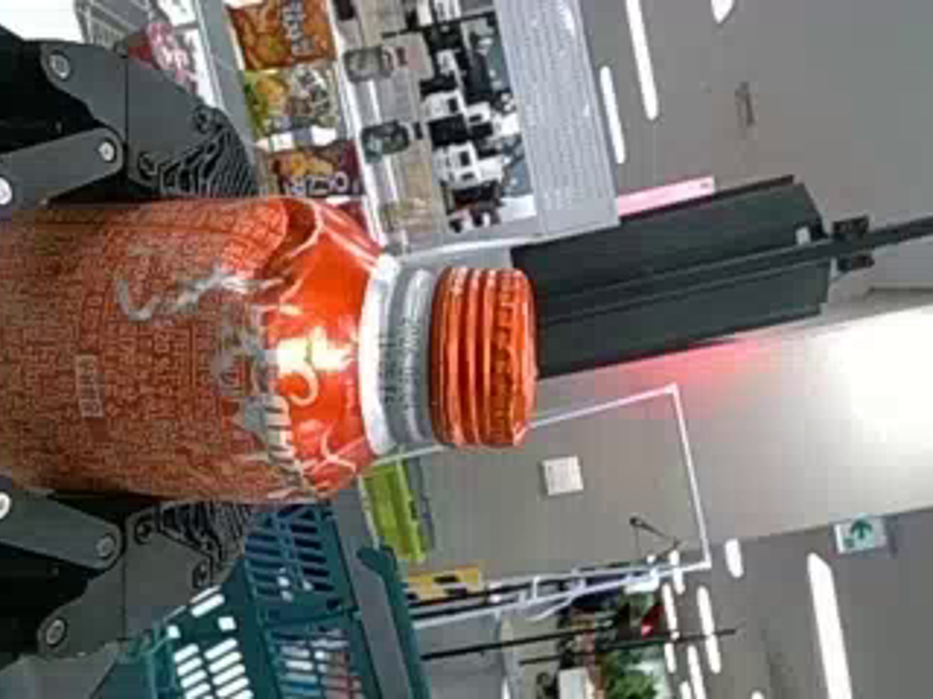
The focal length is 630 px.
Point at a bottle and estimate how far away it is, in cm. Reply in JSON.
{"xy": [214, 353], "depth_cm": 12.7}
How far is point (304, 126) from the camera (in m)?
1.487
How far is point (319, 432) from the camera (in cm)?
13.4
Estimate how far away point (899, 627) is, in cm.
303.2
